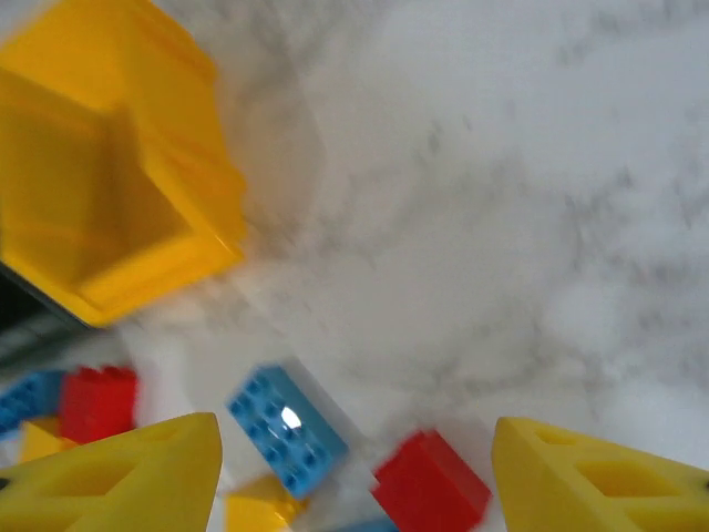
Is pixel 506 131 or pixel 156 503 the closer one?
pixel 156 503

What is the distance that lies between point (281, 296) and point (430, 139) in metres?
0.12

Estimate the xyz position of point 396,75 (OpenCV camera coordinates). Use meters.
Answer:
(0.024, -0.109, 0.245)

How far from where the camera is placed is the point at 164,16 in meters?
0.26

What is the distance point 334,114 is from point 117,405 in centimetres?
22.9

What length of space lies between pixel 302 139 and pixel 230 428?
180 millimetres

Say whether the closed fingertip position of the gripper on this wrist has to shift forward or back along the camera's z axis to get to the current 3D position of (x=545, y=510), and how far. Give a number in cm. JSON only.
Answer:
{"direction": "back", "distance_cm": 2.4}

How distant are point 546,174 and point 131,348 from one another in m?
0.28

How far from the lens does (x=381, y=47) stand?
250 millimetres

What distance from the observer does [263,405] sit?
8.99 inches

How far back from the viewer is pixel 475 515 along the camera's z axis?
17.3 centimetres

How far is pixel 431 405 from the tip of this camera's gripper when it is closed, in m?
0.13

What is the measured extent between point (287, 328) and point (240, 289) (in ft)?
0.14

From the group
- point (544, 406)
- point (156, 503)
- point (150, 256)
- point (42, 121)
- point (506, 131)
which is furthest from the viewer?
point (42, 121)

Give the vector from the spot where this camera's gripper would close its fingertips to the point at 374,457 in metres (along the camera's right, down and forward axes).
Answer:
(0.010, 0.061, 0.131)

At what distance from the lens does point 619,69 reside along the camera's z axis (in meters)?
0.20

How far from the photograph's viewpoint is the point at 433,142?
231 millimetres

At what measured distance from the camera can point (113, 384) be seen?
0.28 m

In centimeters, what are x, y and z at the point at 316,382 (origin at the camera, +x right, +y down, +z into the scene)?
(-2.1, 6.3, 24.2)

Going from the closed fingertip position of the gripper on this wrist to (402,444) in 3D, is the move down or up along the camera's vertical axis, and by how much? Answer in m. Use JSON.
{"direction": "down", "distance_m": 0.043}

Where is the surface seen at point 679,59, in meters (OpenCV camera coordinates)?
(0.143, -0.092, 0.190)

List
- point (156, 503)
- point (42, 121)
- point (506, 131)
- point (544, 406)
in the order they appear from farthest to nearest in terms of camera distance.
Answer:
1. point (42, 121)
2. point (506, 131)
3. point (544, 406)
4. point (156, 503)

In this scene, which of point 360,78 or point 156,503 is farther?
point 360,78

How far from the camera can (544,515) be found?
0.07m

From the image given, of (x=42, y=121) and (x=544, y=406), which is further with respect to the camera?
(x=42, y=121)

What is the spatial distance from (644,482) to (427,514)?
0.13 meters

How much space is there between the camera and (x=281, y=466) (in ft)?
0.72
